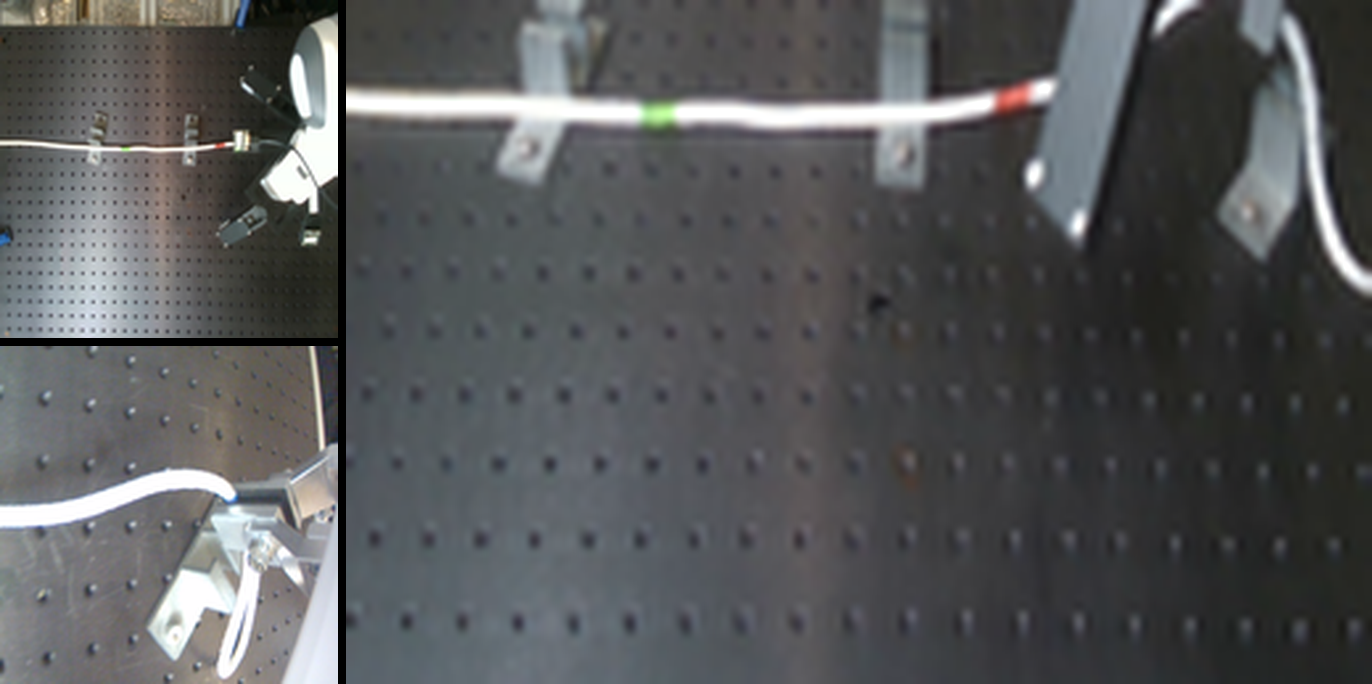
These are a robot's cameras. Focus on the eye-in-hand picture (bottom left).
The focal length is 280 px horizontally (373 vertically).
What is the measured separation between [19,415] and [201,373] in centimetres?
12.6

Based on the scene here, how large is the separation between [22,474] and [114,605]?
71 mm

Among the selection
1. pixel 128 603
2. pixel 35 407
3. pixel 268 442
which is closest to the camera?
pixel 35 407

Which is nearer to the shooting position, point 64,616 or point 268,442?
point 64,616

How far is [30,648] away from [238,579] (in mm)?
151

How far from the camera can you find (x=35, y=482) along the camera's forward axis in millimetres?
123

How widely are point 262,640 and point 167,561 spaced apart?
0.393ft

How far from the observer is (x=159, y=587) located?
16.4 cm

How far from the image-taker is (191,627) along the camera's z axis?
0.174 meters

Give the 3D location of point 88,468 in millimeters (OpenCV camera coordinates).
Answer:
(-41, -18, 140)

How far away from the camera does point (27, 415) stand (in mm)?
121

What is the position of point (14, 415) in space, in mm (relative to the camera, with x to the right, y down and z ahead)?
(-73, -35, 117)

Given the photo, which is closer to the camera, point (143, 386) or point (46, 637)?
point (46, 637)

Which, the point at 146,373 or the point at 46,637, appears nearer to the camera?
the point at 46,637

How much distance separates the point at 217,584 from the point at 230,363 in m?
0.136

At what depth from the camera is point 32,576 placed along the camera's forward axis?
121 mm

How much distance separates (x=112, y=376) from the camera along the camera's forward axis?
0.486 ft

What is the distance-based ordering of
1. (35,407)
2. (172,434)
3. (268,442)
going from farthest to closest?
(268,442)
(172,434)
(35,407)

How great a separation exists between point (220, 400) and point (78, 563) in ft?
0.446

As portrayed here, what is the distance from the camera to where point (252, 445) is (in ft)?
0.724

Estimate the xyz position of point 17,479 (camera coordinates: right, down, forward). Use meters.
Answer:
(-0.070, -0.012, 0.118)

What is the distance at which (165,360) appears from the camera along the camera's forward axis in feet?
0.558

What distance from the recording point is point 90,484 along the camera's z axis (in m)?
0.140
